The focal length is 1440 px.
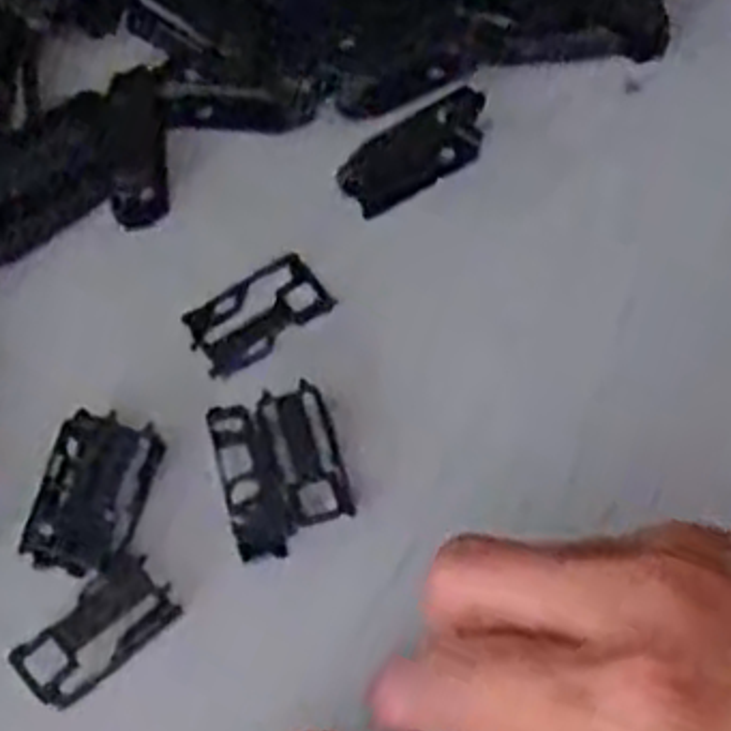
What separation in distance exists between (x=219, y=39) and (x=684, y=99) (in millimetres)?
146

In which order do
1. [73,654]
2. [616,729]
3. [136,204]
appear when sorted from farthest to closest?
1. [136,204]
2. [73,654]
3. [616,729]

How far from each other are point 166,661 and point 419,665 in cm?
8.8

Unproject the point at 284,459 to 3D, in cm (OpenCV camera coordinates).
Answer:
(-2.1, 2.5, 38.2)

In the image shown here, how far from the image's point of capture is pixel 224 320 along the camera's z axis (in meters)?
0.410

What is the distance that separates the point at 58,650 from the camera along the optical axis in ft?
1.190

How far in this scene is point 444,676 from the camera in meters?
0.304

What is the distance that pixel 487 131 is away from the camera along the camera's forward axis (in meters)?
0.431

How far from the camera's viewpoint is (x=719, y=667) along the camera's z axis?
27.9cm

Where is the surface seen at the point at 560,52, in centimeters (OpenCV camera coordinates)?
(6.1, -9.8, 44.3)

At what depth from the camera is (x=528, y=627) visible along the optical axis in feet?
0.983

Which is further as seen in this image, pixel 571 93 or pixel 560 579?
pixel 571 93

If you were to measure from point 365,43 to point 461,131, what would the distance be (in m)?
0.041

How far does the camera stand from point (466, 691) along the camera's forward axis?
299mm

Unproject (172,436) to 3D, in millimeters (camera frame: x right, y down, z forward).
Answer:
(-52, 19, 393)

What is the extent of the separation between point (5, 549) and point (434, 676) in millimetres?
137

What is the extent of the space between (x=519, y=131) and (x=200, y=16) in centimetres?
10.3

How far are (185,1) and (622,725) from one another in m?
0.262

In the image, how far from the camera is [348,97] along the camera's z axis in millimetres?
434

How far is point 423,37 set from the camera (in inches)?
17.30

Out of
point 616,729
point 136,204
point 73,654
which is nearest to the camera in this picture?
point 616,729

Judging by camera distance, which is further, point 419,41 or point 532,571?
point 419,41
